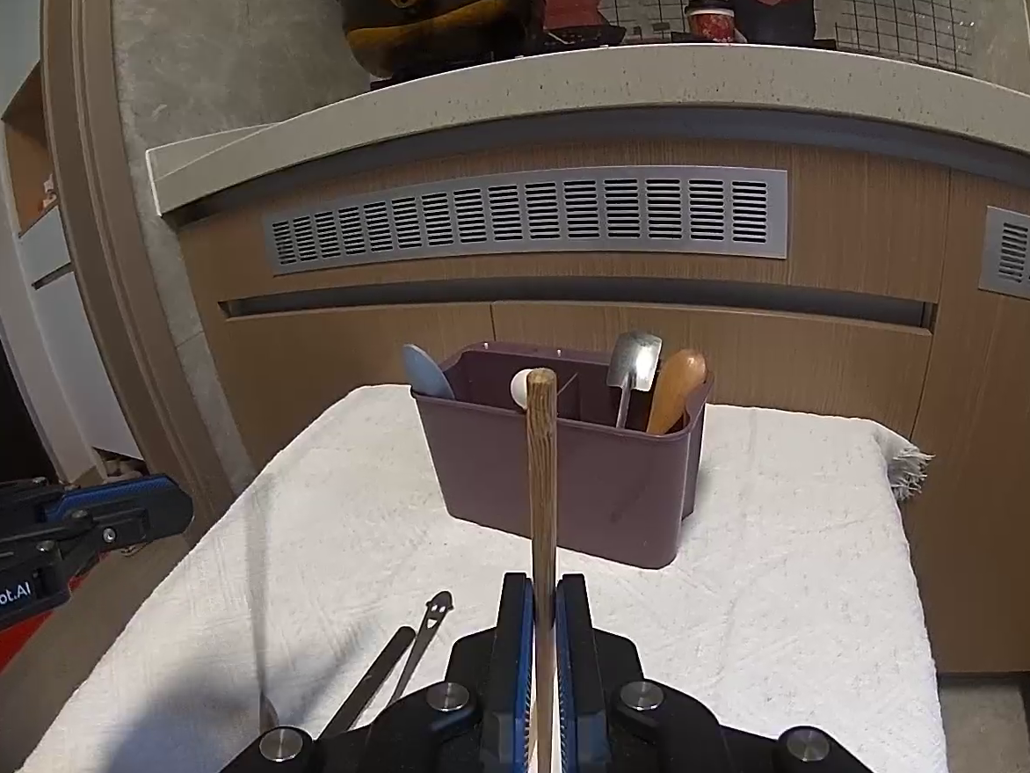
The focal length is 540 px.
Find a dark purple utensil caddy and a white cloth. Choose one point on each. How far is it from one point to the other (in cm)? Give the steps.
Dark purple utensil caddy: pixel (622, 484), depth ≈ 31.3 cm
White cloth: pixel (783, 615), depth ≈ 29.5 cm
Gap across the image ≈ 12.8 cm
Depth gap = 31.3 − 29.5 = 1.8 cm
Distance = √(gap across the image² + depth gap²) = √(12.8² + 1.8²) = 12.9 cm
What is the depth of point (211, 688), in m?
0.278
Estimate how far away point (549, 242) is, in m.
0.486
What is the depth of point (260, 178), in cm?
54.0
